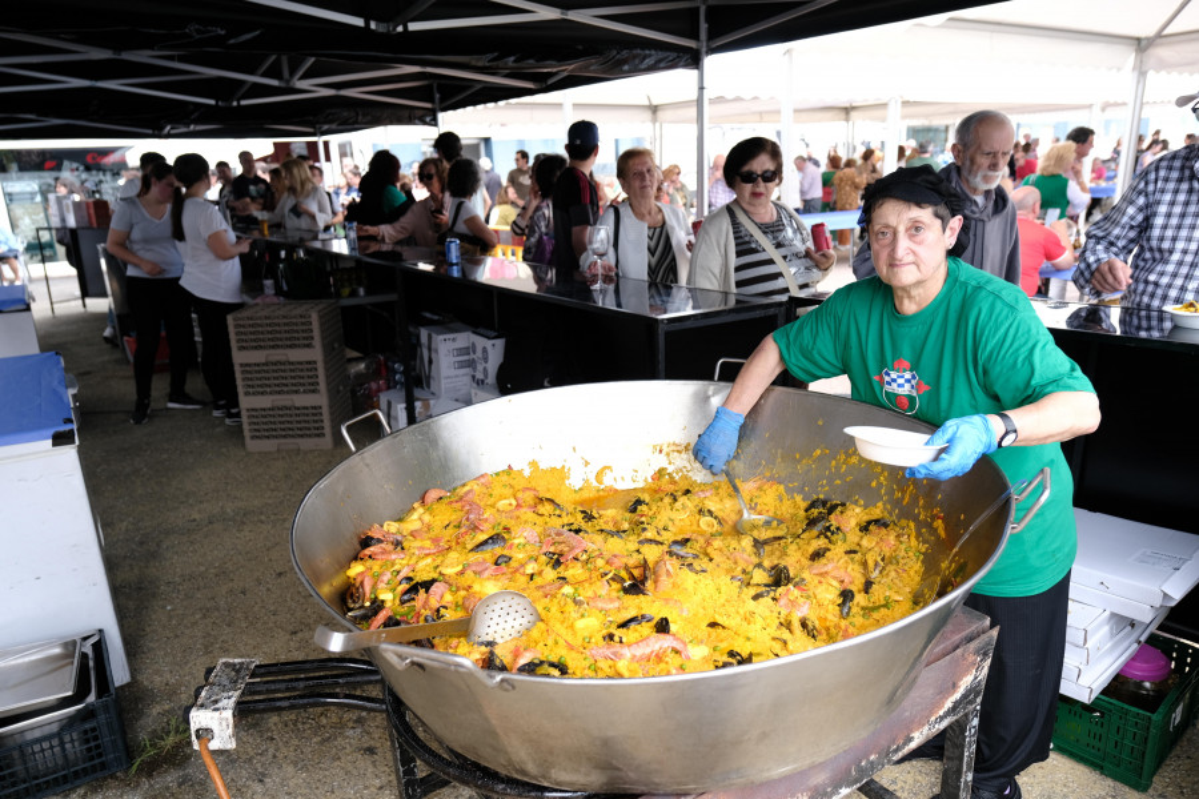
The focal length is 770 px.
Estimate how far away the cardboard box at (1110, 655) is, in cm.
215.8
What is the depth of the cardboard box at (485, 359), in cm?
458.6
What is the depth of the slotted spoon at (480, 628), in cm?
122.3
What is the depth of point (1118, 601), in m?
2.123
